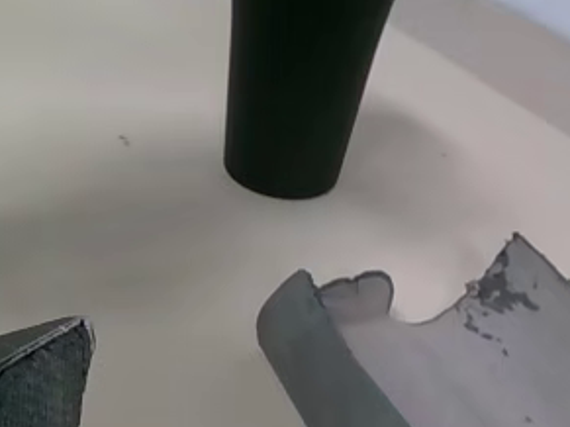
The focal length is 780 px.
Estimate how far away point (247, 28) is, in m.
0.32
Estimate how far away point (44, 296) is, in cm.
27.6
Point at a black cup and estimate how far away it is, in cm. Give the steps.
Location: (279, 83)
Opposite edges: (232, 55), (373, 59)
Size in the image = sqrt((373 - 232)^2 + (59 - 55)^2) = 141 px
True size ≈ 6.3 cm
Depth = focal length * true size / size in the image = 780 * 6.3 / 141 = 34.9 cm
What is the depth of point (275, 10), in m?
0.31
